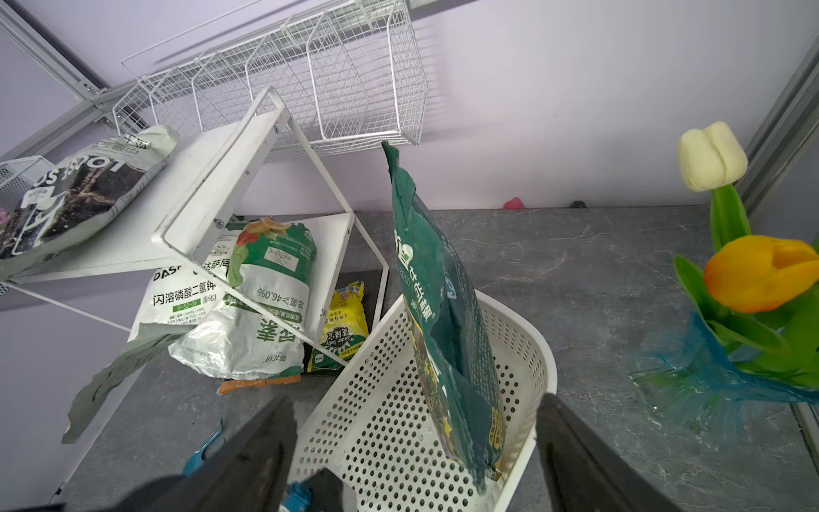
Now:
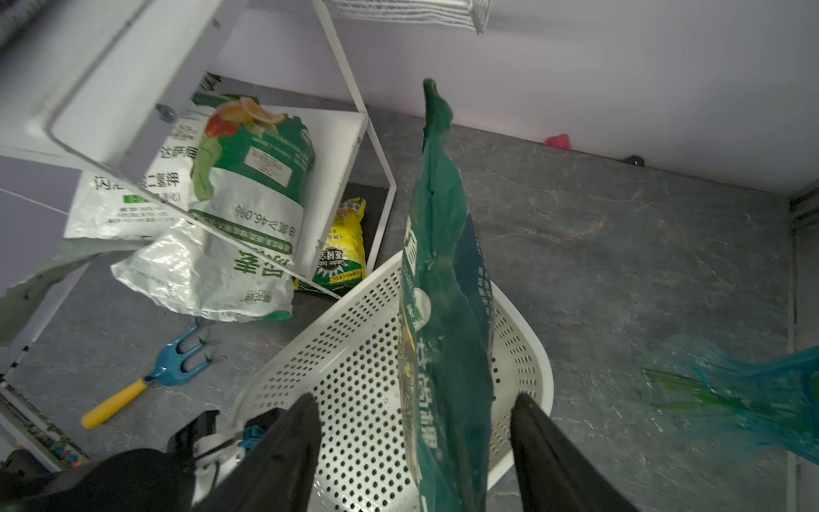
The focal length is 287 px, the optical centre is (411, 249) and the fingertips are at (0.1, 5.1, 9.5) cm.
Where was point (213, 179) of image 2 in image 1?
[242, 272]
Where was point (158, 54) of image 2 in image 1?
[215, 194]
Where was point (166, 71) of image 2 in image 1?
[219, 203]
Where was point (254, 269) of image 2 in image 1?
[272, 337]
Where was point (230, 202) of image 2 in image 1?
[254, 286]
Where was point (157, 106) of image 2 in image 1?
[214, 220]
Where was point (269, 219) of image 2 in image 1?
[282, 296]
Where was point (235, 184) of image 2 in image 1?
[257, 273]
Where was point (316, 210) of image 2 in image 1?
[319, 287]
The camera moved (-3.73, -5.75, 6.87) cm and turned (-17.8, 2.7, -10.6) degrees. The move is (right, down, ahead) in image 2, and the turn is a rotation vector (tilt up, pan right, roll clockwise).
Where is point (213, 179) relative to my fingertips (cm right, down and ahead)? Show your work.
In image 1: (242, 272)
Lens distortion: small, but non-square pixels can throw off triangulation
Depth: about 23.5 cm
Right of the camera: about -16.2 cm
Down from the camera: about -5.3 cm
From the fingertips = (right, down, depth) - fingertips = (-16.2, -5.3, 23.5) - (0.1, 5.1, 9.5) = (-16.3, -10.4, 14.0) cm
Between the fingers? no
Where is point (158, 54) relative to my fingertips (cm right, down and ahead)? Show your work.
In image 1: (215, 194)
Lens distortion: small
Corrected for the turn = (215, 194) rotated by (17.8, -2.7, 10.6) degrees = (189, 43)
Disparity in x = 189 - 158 = 31 px
Pixels from centre = 189 - 411 = -222 px
Depth = (focal length * move right - pixels from centre * move ahead) / disparity = (287 * (-3.73) - (-222) * 6.87) / 31 = (-1070.51 - (-1525.14)) / 31 = 454.63 / 31 = 14.7 cm
Right of the camera: about -13.0 cm
Down from the camera: about -9.3 cm
From the fingertips = (right, down, depth) - fingertips = (-13.0, -9.3, 14.7) - (0.1, 5.1, 9.5) = (-13.1, -14.4, 5.2) cm
Between the fingers? no
